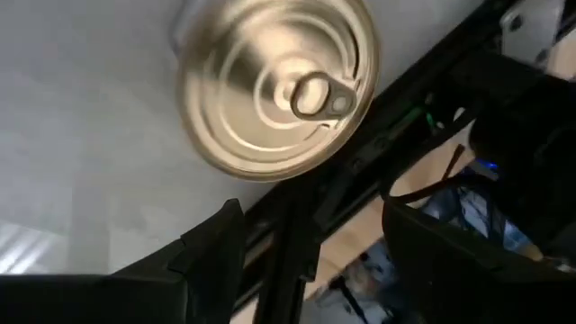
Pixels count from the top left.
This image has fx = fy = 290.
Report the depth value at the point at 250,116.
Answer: 109 mm
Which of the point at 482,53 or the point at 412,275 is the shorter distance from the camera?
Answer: the point at 412,275
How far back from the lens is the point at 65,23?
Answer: 102 mm
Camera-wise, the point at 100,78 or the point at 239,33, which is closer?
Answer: the point at 239,33
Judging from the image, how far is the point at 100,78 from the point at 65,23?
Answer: 21 mm
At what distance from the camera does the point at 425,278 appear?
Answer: 81 mm
